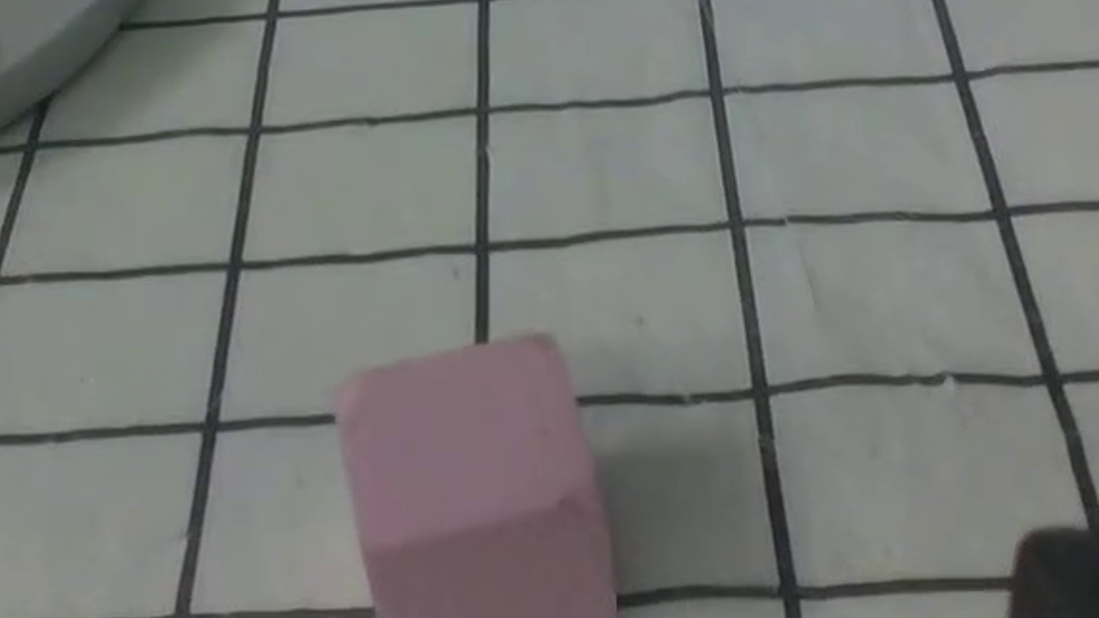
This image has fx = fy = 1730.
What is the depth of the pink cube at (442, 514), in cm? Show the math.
Physical size ≈ 3.4 cm
Edge pixels: (357, 533), (599, 480)
Size in the image = √((599 − 357)² + (533 − 480)²) = 248 px
Distance from the camera = focal length × physical size ÷ size in the image = 1730 × 3.4 ÷ 248 = 23.7 cm
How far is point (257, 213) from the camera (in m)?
0.342
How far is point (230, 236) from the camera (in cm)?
33.7
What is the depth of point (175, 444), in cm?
30.2
